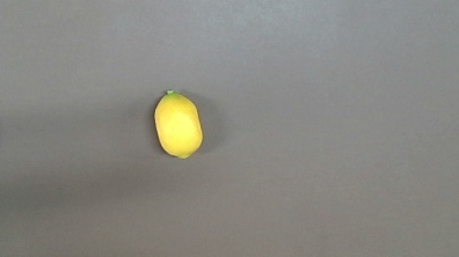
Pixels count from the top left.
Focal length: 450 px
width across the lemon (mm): 58
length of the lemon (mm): 95
